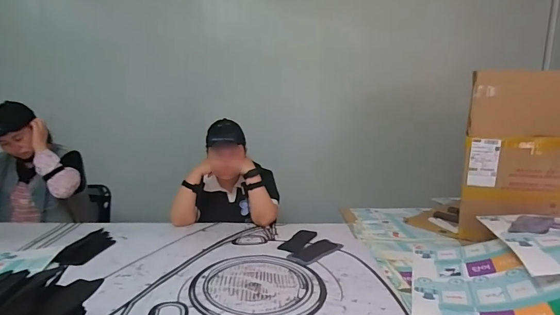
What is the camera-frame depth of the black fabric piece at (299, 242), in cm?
129.8
